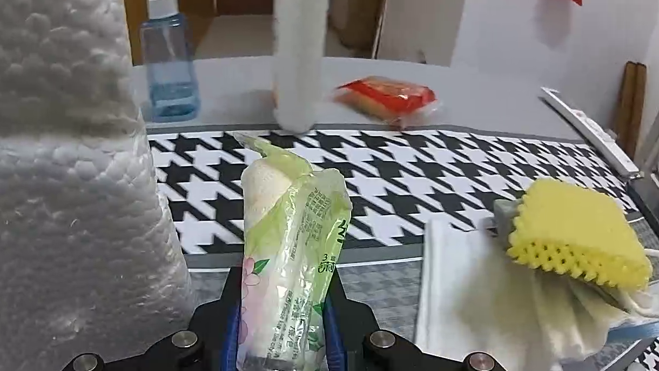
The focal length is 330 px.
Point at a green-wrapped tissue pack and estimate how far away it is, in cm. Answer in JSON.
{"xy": [290, 267], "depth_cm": 10.0}
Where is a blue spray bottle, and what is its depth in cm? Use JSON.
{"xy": [168, 51], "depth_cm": 23.4}
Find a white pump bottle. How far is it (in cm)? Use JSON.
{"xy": [301, 25], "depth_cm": 19.7}
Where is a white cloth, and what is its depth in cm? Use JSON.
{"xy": [511, 310], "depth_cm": 14.1}
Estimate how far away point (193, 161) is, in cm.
22.9
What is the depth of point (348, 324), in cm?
8.6
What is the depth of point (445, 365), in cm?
7.1
